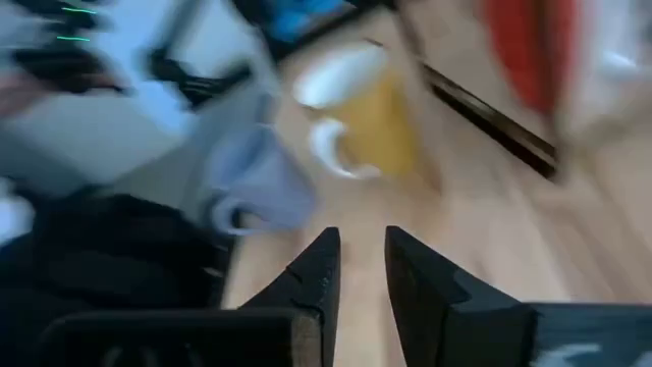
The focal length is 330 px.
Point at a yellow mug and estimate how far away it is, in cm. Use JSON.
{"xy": [363, 136], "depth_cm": 30.5}
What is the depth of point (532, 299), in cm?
22.6
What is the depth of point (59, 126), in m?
2.60
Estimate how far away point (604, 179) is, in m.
0.25
